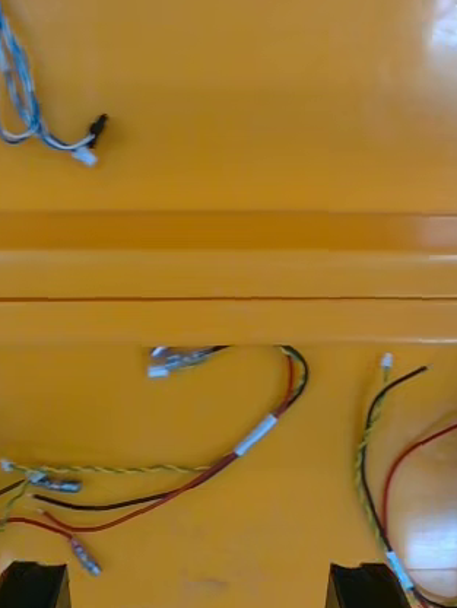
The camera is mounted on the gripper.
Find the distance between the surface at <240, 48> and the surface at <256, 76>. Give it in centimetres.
1.2 centimetres

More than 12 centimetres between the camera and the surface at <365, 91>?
yes

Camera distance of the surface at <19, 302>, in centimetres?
17.6 centimetres

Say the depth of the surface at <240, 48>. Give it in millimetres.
220 millimetres

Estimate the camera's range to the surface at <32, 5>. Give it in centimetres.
21.0 centimetres

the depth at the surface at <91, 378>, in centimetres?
25.1 centimetres

